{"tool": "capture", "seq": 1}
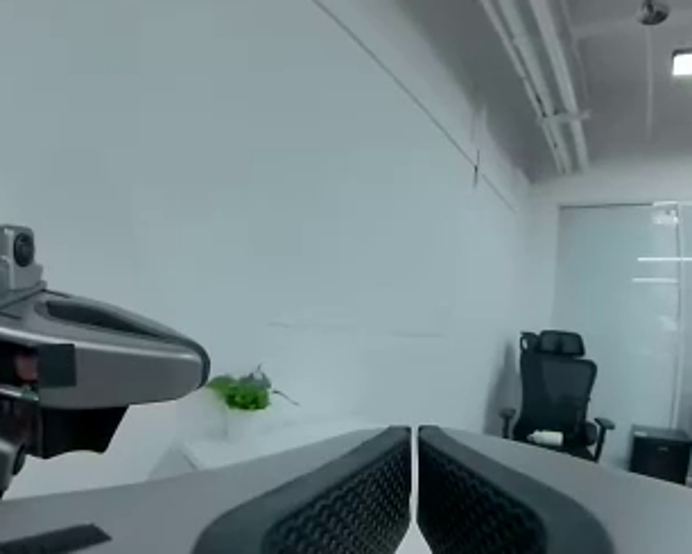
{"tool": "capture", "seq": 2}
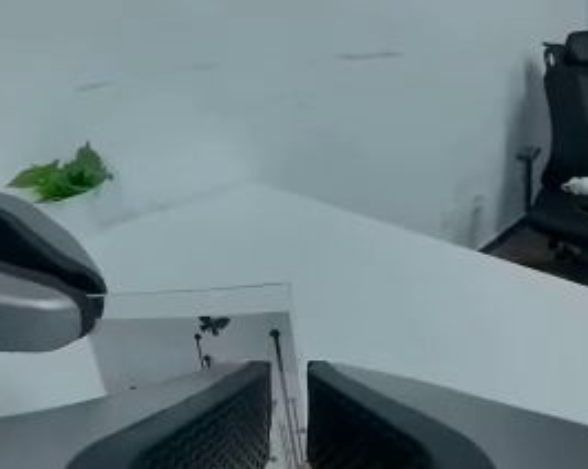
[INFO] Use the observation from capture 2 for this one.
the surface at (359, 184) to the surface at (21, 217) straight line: 3 ft.
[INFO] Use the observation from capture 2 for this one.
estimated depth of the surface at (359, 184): 3 ft.
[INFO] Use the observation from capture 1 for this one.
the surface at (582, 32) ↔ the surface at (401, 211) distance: 7 ft.
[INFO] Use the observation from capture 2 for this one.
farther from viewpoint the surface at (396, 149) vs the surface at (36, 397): The surface at (396, 149).
